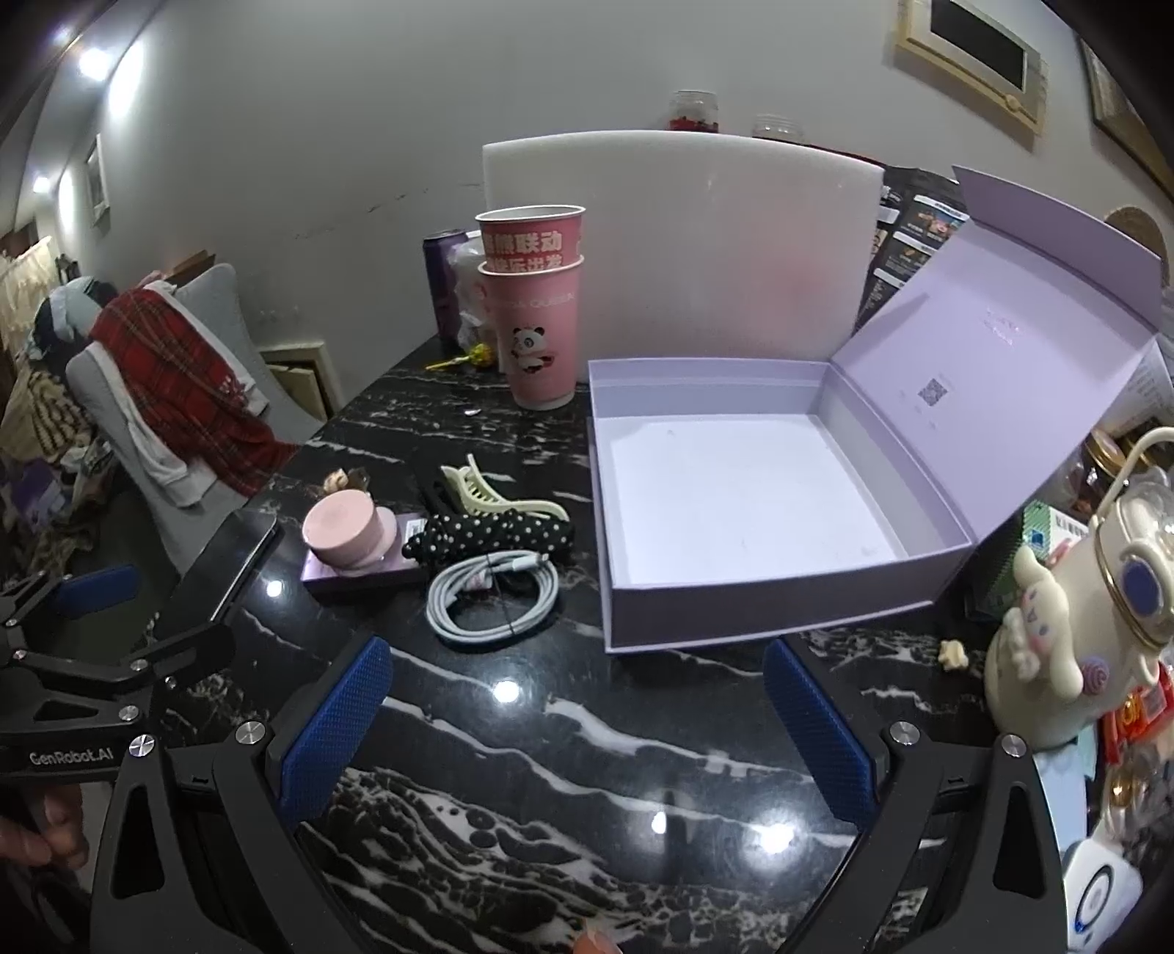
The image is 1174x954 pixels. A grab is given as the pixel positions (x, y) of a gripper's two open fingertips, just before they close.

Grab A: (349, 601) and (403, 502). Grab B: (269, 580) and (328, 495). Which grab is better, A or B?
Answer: A

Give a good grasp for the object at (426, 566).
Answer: [[409, 586], [448, 498]]

